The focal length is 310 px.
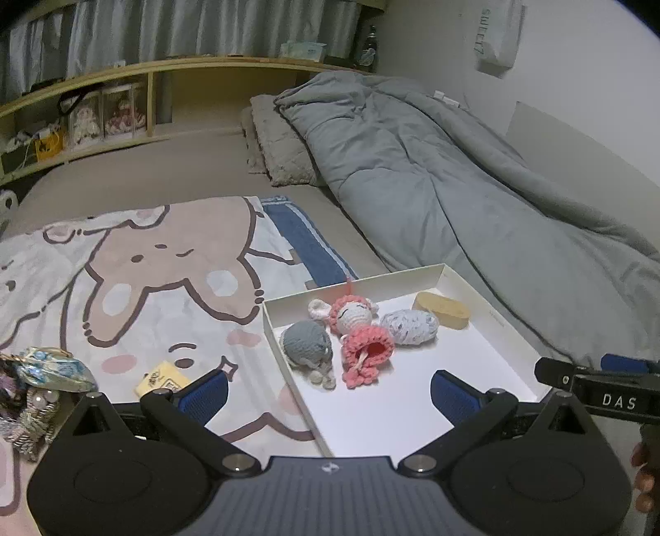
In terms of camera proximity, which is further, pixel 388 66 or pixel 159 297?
pixel 388 66

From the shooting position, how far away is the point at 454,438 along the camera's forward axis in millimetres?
69

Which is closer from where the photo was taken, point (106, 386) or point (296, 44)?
point (106, 386)

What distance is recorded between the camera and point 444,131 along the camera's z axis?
2.380ft

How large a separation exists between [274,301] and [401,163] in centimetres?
48.9

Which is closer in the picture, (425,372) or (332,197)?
(425,372)

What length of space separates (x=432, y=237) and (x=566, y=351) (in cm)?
30.1

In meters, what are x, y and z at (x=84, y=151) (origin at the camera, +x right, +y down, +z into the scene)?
(-0.865, -0.529, 0.727)

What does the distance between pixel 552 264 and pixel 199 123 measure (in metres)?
1.28

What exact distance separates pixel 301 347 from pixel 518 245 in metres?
0.38

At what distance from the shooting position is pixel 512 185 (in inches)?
24.62

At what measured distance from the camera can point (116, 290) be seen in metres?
0.38

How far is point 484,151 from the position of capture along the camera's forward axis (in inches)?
25.45

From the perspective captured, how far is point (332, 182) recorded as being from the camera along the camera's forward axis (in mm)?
687

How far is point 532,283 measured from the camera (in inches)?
15.34

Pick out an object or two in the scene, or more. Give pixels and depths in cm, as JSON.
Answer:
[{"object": "wooden oval block", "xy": [441, 309], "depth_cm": 43.7}, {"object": "speckled yarn ball", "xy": [409, 326], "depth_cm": 38.2}, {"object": "grey crochet ball", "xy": [306, 344], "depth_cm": 32.8}, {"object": "pink crochet doll", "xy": [356, 334], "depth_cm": 33.7}, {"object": "white box", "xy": [487, 351], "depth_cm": 42.2}]

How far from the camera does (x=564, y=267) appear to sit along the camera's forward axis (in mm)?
398

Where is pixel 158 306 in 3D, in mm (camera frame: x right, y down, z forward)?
(-238, 7, 381)
